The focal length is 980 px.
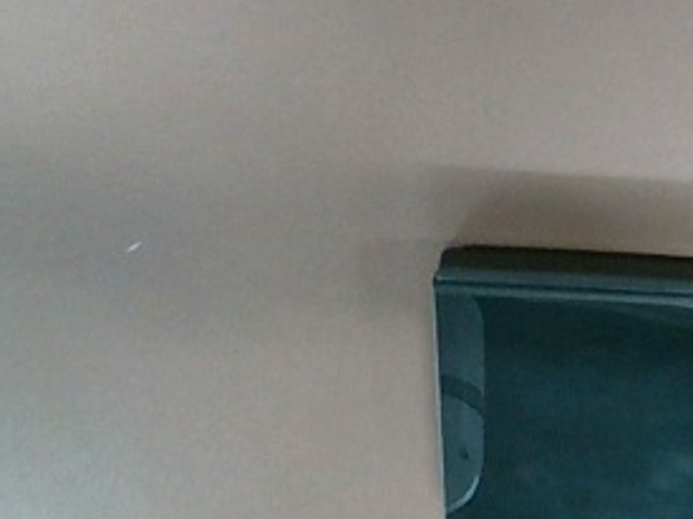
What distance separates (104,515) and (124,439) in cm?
3.2

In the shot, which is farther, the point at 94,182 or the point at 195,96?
the point at 94,182

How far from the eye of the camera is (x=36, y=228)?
0.261 m

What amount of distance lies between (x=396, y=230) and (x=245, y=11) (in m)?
0.060

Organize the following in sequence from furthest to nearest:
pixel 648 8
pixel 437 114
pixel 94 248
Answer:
pixel 94 248, pixel 437 114, pixel 648 8

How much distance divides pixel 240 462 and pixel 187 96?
108 millimetres

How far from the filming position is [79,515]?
1.021 ft

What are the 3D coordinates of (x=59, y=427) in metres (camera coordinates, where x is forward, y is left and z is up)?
(0.295, 0.079, -0.046)

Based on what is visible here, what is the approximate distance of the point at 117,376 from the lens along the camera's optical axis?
27.9 centimetres

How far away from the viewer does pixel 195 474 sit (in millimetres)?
290

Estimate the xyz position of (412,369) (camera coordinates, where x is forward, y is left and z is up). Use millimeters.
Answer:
(251, -17, -28)

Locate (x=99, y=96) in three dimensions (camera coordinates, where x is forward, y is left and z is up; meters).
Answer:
(0.236, 0.056, 0.038)

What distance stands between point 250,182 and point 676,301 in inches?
4.03

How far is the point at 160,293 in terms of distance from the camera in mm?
261

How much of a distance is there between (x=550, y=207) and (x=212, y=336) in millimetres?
97

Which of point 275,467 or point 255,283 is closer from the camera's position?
point 255,283

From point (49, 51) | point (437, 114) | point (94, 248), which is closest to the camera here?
point (437, 114)

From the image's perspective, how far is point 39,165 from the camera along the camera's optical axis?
0.824ft

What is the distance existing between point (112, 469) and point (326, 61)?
0.145m

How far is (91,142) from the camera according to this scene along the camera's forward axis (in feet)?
0.798

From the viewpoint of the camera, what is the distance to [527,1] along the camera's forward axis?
19.5 centimetres

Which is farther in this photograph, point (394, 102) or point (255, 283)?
point (255, 283)

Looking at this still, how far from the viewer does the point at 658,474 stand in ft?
0.747
